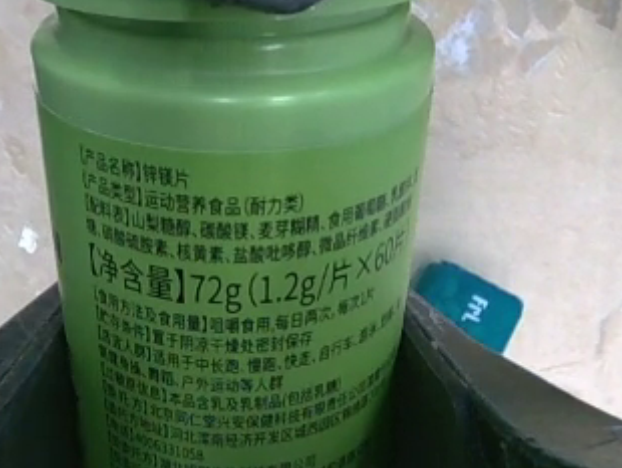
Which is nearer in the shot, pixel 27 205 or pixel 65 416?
pixel 65 416

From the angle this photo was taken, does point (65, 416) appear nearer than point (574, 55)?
Yes

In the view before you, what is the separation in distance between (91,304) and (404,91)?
0.151 ft

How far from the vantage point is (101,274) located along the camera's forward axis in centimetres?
9.3

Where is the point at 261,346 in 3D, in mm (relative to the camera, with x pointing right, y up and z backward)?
(-6, -13, -93)

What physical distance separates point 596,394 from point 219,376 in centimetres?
30.4

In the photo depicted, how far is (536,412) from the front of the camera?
0.288 ft

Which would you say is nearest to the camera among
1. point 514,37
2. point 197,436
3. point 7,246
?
point 197,436

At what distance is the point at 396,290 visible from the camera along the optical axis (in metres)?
0.104

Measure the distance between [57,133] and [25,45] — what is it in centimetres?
20.3

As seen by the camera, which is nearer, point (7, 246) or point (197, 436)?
point (197, 436)

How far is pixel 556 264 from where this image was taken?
346mm

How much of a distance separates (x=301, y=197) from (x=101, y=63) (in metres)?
0.025

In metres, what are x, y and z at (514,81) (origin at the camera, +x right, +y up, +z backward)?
(0.083, 0.063, -0.328)

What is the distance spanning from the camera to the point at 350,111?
0.082 metres

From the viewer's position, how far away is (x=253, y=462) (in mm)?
101

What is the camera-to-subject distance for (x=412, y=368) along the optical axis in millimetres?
113

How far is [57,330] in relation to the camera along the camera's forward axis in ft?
0.360

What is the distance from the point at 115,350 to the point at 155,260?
17 millimetres

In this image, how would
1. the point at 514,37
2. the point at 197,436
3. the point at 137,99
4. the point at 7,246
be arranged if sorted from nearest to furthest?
the point at 137,99, the point at 197,436, the point at 7,246, the point at 514,37

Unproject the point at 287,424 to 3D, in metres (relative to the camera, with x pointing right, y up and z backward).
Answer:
(-0.003, -0.024, -0.100)

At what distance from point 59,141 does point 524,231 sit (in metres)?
0.277

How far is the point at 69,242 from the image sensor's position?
0.095 metres
